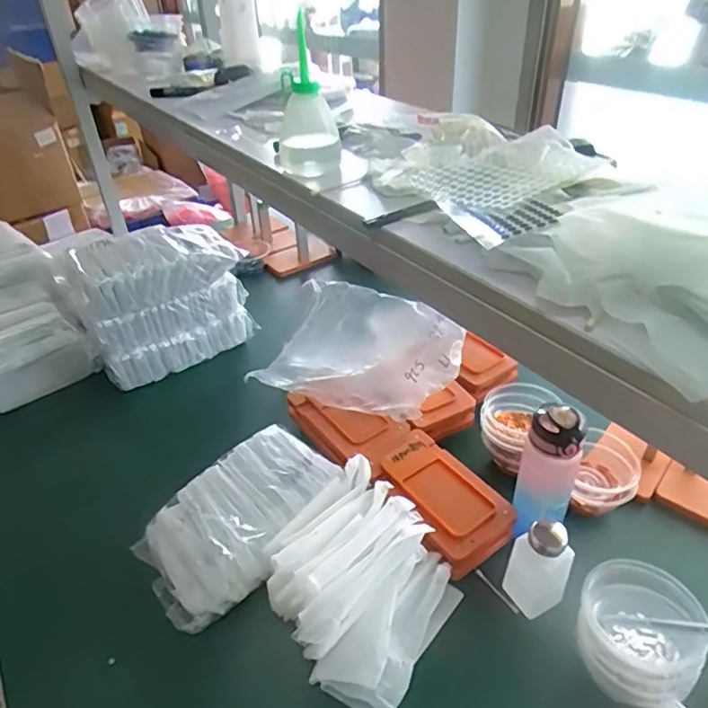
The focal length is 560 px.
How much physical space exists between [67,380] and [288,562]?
25.17 inches

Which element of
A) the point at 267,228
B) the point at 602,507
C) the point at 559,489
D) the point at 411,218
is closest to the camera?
the point at 411,218

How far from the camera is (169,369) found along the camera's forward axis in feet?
3.509

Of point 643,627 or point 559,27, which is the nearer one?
point 643,627

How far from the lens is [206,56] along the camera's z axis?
3.713 ft

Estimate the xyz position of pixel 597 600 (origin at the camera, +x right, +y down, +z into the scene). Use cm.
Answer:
(26.1, 26.5, 59.8)

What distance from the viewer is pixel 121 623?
28.70 inches

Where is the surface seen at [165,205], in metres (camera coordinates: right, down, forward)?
(-0.768, -0.607, 2.271)

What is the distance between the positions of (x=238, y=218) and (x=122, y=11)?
64.6 cm

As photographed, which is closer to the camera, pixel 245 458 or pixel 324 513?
pixel 324 513

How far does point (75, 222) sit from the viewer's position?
91.11 inches

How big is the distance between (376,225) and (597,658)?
1.599 ft

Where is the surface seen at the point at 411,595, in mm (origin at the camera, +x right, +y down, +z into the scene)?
(67, 280, 645)

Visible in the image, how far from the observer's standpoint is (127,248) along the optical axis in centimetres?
103.5

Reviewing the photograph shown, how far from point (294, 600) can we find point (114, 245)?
729mm

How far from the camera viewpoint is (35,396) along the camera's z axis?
3.348 ft

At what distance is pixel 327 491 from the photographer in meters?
0.725

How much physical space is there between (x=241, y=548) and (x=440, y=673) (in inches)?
10.87

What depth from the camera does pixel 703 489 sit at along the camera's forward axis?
799 millimetres

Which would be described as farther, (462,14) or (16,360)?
(462,14)

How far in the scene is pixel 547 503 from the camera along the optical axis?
2.281ft

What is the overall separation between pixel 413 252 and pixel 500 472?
50.6 cm

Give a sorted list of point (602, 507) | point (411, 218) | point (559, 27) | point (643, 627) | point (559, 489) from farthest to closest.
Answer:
point (559, 27) → point (602, 507) → point (559, 489) → point (643, 627) → point (411, 218)
